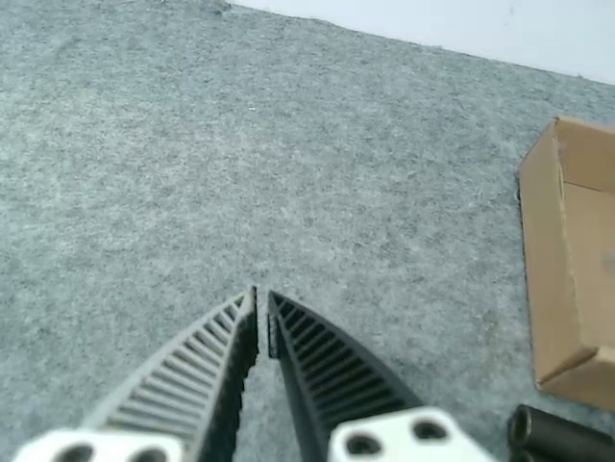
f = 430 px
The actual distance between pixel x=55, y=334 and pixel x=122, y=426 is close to 6.4 inches.
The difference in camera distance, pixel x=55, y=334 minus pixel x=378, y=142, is -4.1 inches.
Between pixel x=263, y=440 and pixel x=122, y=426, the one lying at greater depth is pixel x=263, y=440.
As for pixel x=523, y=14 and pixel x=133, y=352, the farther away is pixel x=523, y=14.
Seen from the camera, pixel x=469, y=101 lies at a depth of 14.1 inches.
